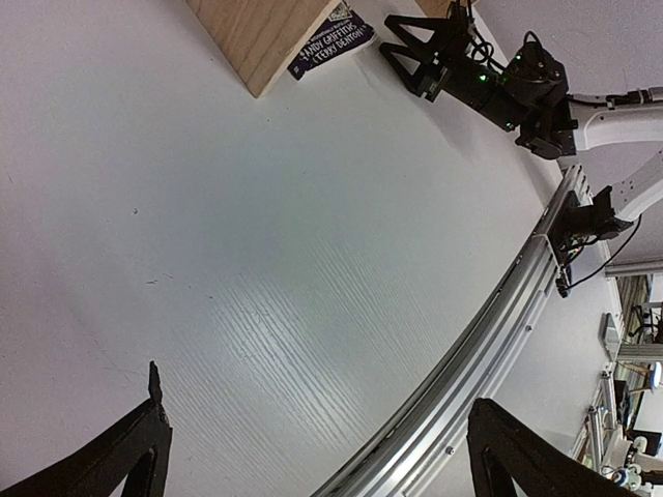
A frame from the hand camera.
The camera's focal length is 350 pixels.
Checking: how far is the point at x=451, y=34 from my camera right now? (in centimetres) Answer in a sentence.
The z-distance from the camera to the point at x=451, y=34 is 34.9 cm.

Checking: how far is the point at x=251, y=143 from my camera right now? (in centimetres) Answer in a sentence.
The z-distance from the camera to the point at x=251, y=143 is 33.1 cm.

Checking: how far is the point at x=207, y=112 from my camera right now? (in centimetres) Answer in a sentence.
The z-distance from the camera to the point at x=207, y=112 is 31.3 cm.

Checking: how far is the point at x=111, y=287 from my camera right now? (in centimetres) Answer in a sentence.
The z-distance from the camera to the point at x=111, y=287 is 25.6 cm.

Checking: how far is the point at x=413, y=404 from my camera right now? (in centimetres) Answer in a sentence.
The z-distance from the camera to the point at x=413, y=404 is 38.6 cm.

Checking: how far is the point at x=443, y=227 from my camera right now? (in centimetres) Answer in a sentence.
The z-distance from the camera to the point at x=443, y=227 is 44.3 cm.

